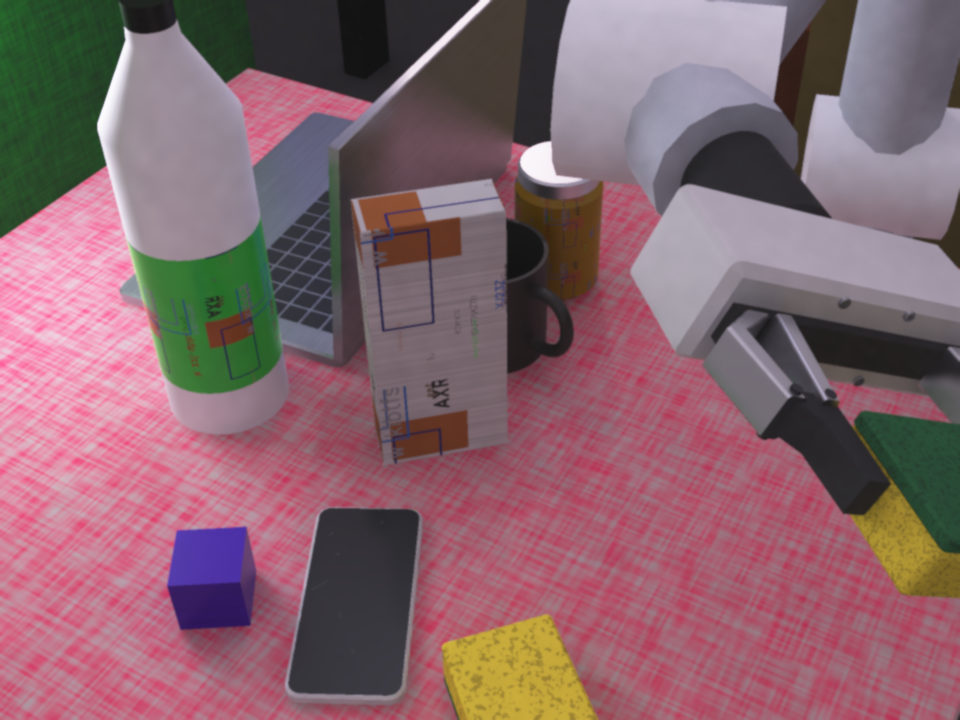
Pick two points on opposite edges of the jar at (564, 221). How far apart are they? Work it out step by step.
True span ≈ 6.4 cm
Endpoints: (518, 221), (601, 221)
Span in the image = 601 − 518 = 83 px
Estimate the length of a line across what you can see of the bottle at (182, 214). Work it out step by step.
True span ≈ 8.5 cm
Endpoints: (123, 225), (257, 202)
Span in the image = √((257 − 123)² + (225 − 202)²) = 136 px
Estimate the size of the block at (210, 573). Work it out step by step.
True span ≈ 5.9 cm
Endpoints: (208, 529), (214, 627)
Span in the image = √((214 − 208)² + (627 − 529)²) = 98 px
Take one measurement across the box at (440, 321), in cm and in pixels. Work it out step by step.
True span ≈ 9.1 cm
Endpoints: (365, 330), (506, 314)
Span in the image = √((506 − 365)² + (330 − 314)²) = 142 px
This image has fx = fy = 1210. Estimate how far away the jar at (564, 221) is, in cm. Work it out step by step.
Depth = focal length × true span / span in the image = 1210 × 6.4 / 83 = 93.3 cm
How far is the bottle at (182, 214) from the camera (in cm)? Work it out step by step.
Depth = focal length × true span / span in the image = 1210 × 8.5 / 136 = 75.6 cm
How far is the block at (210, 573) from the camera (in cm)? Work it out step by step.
Depth = focal length × true span / span in the image = 1210 × 5.9 / 98 = 72.8 cm
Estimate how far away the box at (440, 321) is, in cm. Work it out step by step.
Depth = focal length × true span / span in the image = 1210 × 9.1 / 142 = 77.5 cm
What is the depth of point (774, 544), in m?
0.781
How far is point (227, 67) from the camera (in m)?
1.247
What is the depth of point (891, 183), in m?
0.831
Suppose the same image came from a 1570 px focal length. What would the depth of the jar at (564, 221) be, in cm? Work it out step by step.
Depth = focal length × true span / span in the image = 1570 × 6.4 / 83 = 121.1 cm
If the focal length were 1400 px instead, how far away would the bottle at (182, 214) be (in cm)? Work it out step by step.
Depth = focal length × true span / span in the image = 1400 × 8.5 / 136 = 87.5 cm
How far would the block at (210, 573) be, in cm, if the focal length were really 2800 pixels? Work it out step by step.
Depth = focal length × true span / span in the image = 2800 × 5.9 / 98 = 168.6 cm
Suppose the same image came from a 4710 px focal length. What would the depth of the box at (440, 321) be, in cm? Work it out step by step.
Depth = focal length × true span / span in the image = 4710 × 9.1 / 142 = 301.8 cm
